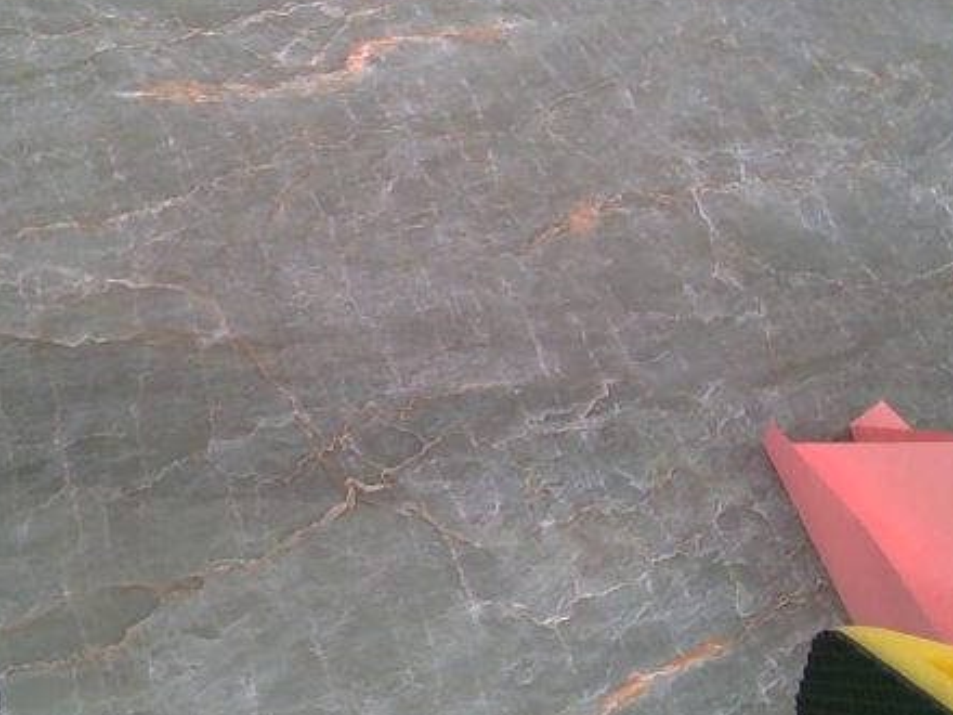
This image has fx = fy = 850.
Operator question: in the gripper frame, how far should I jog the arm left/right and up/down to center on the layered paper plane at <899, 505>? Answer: 17.2 centimetres right, 10.1 centimetres down
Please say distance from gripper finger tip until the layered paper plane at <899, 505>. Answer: approximately 26.2 centimetres
